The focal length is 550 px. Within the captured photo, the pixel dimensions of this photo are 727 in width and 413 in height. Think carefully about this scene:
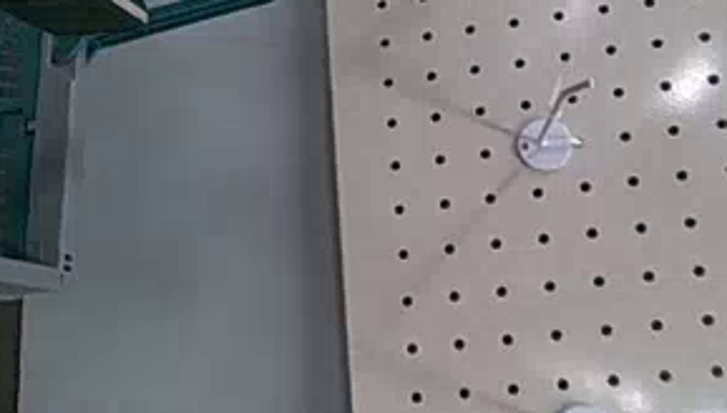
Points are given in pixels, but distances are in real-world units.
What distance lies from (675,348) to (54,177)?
0.34 m

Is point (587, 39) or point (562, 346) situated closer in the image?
point (562, 346)

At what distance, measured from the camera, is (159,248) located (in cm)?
41.2

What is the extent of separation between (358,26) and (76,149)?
0.19 meters

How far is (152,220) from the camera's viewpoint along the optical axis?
0.42 metres

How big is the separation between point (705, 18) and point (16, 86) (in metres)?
0.40

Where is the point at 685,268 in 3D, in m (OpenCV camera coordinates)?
(0.189, 0.036, 0.301)

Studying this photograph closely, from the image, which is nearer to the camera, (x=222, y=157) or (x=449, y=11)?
(x=449, y=11)

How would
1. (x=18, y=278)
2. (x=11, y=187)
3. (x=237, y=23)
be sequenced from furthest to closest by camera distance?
(x=237, y=23)
(x=11, y=187)
(x=18, y=278)

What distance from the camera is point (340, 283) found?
375mm

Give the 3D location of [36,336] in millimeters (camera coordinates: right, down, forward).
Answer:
(-242, 97, 420)

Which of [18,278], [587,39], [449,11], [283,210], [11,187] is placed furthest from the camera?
[283,210]

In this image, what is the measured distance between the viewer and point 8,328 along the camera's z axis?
416mm

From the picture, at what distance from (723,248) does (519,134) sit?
138mm

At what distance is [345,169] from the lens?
1.185 feet

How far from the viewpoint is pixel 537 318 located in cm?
31.4

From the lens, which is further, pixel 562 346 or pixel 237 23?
pixel 237 23

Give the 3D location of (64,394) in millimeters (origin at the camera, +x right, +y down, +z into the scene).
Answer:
(-215, 136, 405)

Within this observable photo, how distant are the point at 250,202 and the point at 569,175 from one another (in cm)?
22.2

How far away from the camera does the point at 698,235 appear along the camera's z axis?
0.995 ft

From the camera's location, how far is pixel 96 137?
1.460 feet

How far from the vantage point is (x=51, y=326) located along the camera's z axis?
0.42 m

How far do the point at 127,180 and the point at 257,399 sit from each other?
0.19 meters
